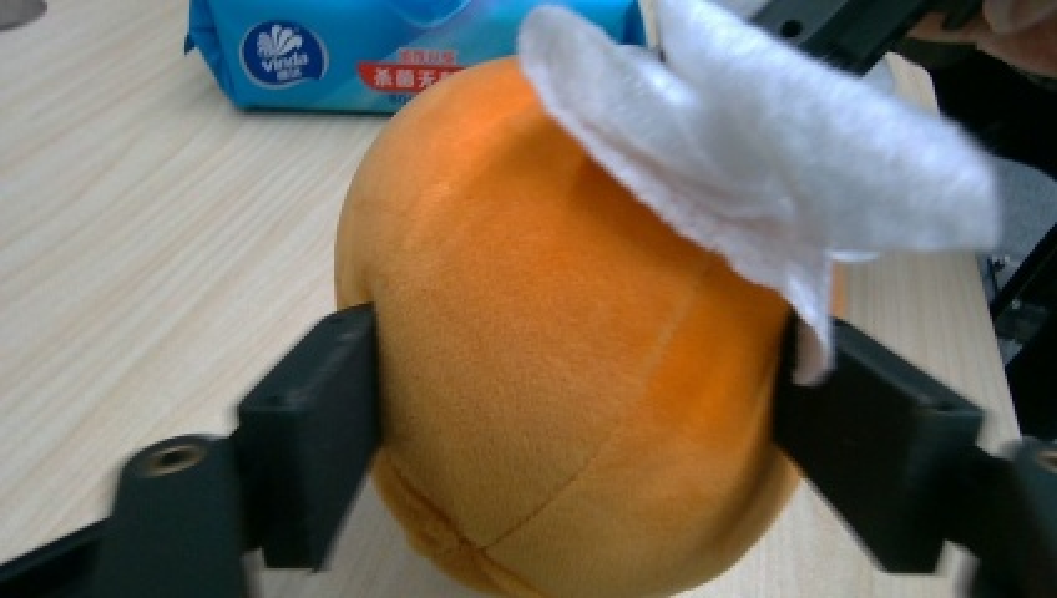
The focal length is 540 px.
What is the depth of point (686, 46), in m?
0.071
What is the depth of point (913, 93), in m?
0.340
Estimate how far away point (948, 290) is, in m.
0.233
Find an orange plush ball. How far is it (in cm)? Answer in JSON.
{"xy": [584, 477], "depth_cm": 7.3}
